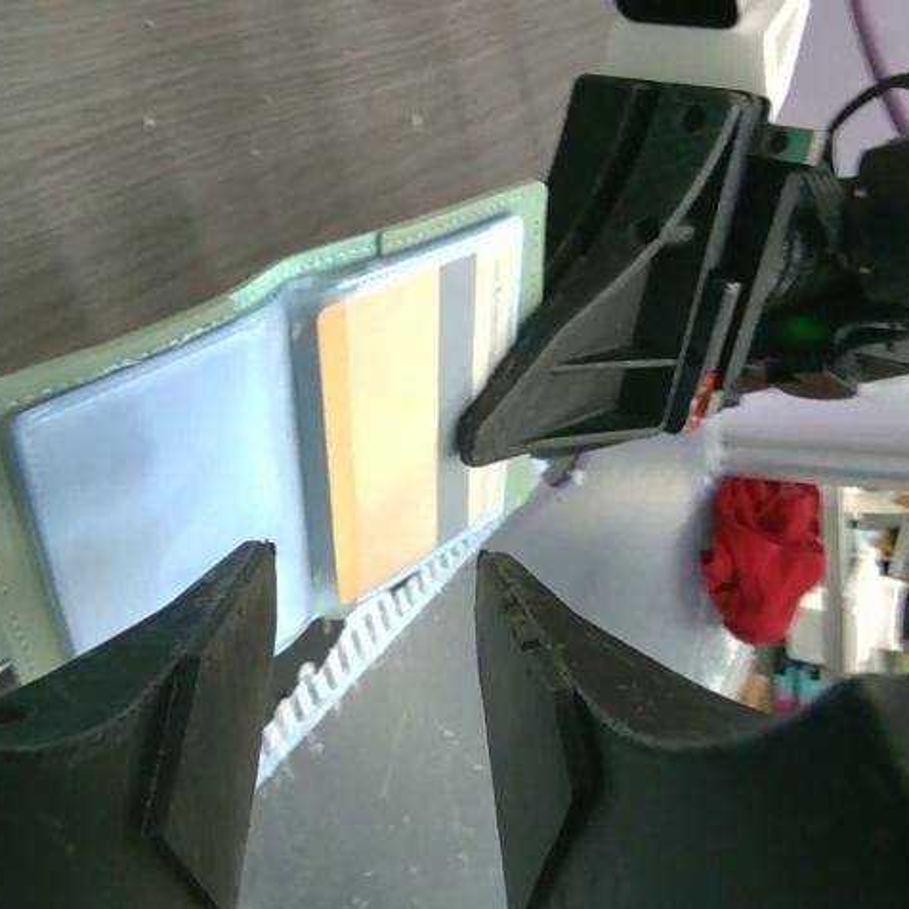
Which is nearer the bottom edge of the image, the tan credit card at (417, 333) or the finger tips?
The finger tips
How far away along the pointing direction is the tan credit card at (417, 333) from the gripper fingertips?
Around 68 millimeters
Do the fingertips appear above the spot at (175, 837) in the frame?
Yes
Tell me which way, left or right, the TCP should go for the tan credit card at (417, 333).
Right
